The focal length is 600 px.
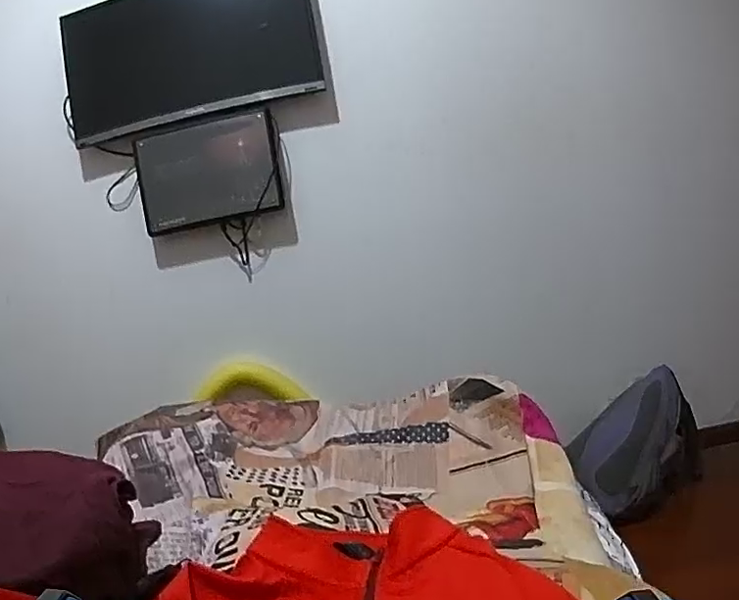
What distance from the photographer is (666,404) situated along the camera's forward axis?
60.15 inches

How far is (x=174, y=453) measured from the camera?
911 mm

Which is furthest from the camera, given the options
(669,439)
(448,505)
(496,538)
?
(669,439)

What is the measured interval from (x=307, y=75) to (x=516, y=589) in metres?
1.460

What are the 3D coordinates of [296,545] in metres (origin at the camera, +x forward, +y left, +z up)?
(0.578, 0.075, -0.250)

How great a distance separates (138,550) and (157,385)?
4.255ft

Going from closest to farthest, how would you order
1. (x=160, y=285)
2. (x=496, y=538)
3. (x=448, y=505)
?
(x=496, y=538)
(x=448, y=505)
(x=160, y=285)

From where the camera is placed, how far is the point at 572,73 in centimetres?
169.4

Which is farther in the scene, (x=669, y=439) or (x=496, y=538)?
(x=669, y=439)

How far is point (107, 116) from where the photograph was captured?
1.563 meters

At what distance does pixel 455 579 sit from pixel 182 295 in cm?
140.1

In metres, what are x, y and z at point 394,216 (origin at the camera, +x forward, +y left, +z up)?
(1.723, -0.071, 0.242)

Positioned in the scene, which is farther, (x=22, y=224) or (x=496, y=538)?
(x=22, y=224)

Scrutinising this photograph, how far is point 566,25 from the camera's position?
65.85 inches

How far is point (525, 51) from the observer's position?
167.7 centimetres

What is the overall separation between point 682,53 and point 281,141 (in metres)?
1.329

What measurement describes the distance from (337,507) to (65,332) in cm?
132.2

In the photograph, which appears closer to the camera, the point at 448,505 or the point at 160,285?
the point at 448,505

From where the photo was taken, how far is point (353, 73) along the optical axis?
5.442 feet

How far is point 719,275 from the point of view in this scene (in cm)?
180.7

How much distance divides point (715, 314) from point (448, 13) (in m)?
1.289

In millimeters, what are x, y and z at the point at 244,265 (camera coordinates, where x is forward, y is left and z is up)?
(1713, 356, 106)

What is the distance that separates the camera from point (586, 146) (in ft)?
5.662
